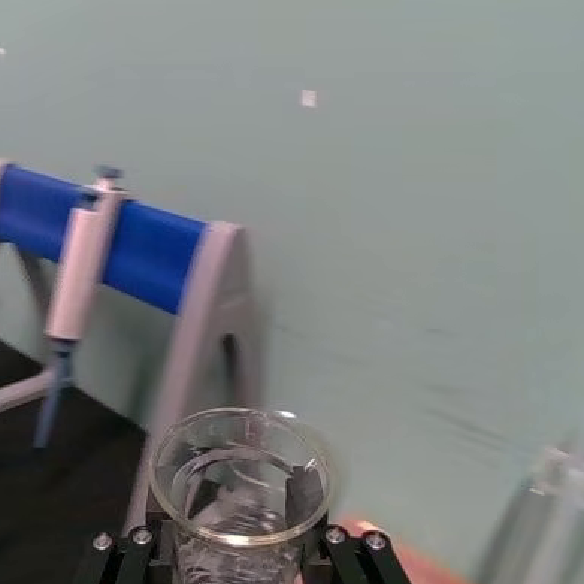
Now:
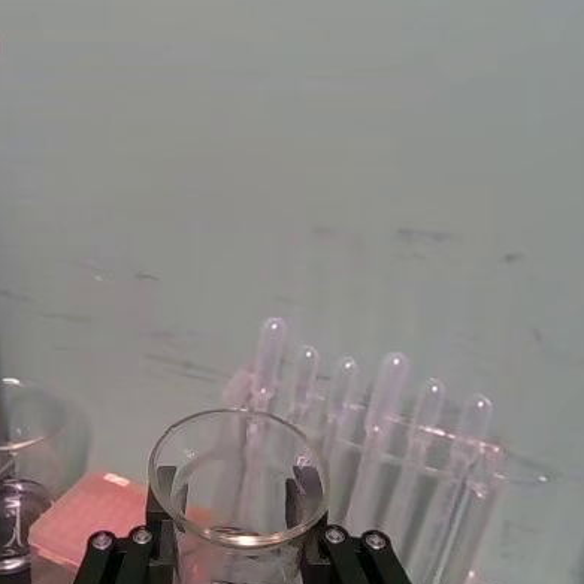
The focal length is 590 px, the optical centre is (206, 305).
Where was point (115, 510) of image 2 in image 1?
hidden
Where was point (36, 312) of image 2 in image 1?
[311, 350]
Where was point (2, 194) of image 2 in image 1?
[296, 236]
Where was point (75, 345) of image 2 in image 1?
[347, 388]
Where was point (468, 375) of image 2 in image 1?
out of view
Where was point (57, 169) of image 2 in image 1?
[357, 216]
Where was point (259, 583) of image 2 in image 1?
moved
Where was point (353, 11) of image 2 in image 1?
out of view
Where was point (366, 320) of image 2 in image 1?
out of view
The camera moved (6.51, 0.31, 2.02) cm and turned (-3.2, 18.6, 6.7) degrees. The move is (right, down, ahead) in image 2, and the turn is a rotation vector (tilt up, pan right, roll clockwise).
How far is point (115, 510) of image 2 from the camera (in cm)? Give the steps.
In image 1: hidden, so can't triangulate
Estimated depth ≈ 43.5 cm
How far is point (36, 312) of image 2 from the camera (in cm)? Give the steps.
In image 1: (311, 350)
Lens distortion: small
Without the rotation = (311, 350) rotated by (3.2, -18.6, -6.7) degrees = (121, 315)
Parallax in x = 121 − 36 = 85 px
Pixels from centre = 121 − 206 = -85 px
Depth = (focal length × move right − pixels from centre × move ahead) ÷ parallax = (590 × 6.51 − (-85) × 2.02) ÷ 85 = (3840.9 − (-171.7)) ÷ 85 = 4012.6 ÷ 85 = 47.2 cm
